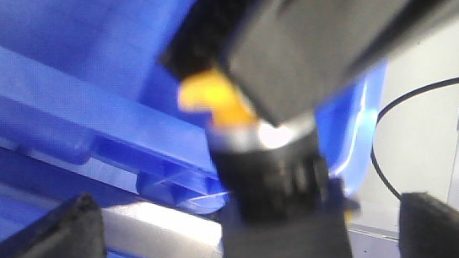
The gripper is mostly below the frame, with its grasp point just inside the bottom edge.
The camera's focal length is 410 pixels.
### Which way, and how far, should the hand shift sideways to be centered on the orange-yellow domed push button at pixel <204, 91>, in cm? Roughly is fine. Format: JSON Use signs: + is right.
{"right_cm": -1}

